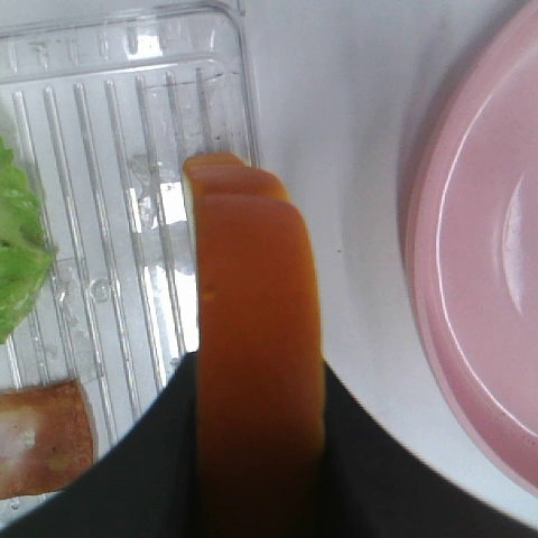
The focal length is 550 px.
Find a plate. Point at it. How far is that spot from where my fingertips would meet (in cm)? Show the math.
Where the fingertips would meet: pixel (248, 389), depth ≈ 12.1 cm
Plate: pixel (509, 246), depth ≈ 20.9 cm
Forward = object depth − fingertip depth = 20.9 − 12.1 = 8.8 cm
Right of the fingertips ≈ 9.8 cm
Down from the fingertips ≈ -3.1 cm
Straight-line distance = √(forward² + right² + down²) = √(8.8² + 9.8² + (-3.1)²) = 13.5 cm
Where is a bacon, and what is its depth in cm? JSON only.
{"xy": [22, 443], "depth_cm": 21.8}
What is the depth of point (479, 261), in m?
0.209
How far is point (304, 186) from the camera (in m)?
0.209
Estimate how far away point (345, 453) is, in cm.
7.8
